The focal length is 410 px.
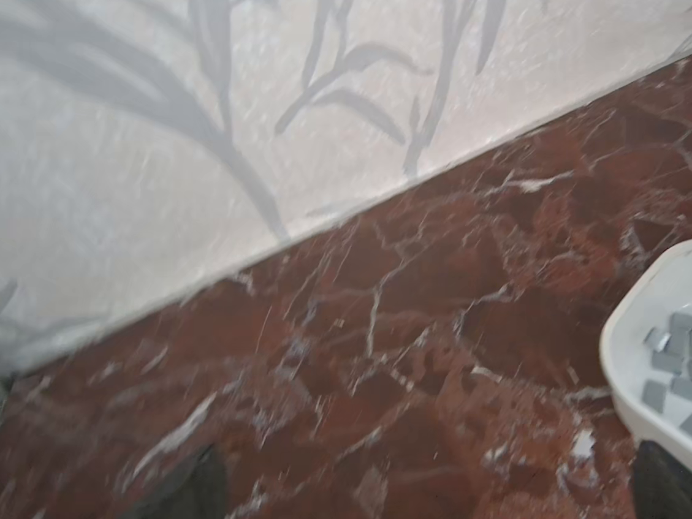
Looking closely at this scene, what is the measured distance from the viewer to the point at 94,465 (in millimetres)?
468

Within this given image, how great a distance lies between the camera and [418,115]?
555 mm

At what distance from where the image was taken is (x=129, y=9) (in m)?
0.436

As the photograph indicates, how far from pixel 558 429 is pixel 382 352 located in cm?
17.4

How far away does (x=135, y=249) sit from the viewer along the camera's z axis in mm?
588

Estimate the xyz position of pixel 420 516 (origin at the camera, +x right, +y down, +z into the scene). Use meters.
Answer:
(0.058, 0.176, 0.311)

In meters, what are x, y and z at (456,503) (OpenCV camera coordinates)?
(0.084, 0.168, 0.306)

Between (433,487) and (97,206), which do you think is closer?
(433,487)

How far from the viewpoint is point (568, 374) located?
32.4cm

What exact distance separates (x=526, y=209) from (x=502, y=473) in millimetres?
276

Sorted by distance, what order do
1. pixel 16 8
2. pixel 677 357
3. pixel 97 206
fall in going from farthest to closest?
pixel 97 206 → pixel 16 8 → pixel 677 357

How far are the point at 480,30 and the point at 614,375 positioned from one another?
0.437 m

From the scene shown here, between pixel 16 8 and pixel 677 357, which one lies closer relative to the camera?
pixel 677 357

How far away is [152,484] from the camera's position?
0.427m

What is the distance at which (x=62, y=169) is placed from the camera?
1.688 feet

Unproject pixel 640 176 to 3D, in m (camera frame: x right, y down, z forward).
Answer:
(0.346, -0.091, 0.424)

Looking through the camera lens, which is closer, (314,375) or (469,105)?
(314,375)

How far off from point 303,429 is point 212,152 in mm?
321

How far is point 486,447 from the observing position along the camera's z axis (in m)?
0.319

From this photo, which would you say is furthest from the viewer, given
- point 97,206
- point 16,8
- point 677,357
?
point 97,206

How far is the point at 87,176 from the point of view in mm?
523

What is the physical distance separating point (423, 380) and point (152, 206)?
1.277 ft

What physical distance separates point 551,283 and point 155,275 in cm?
50.7
